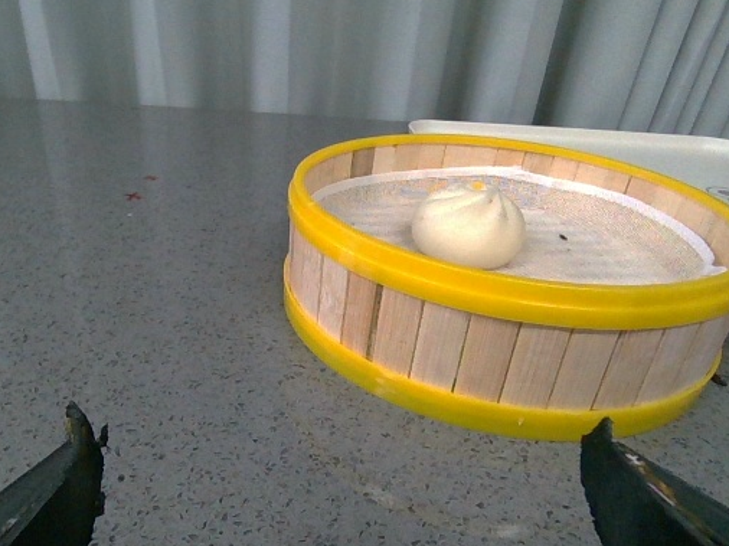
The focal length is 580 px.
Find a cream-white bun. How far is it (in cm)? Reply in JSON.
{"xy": [468, 226], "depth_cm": 28.0}
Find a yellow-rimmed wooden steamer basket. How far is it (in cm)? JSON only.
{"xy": [502, 352], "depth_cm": 20.8}
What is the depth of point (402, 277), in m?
0.213
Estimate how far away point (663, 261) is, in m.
0.303
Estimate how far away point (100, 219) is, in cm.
40.0
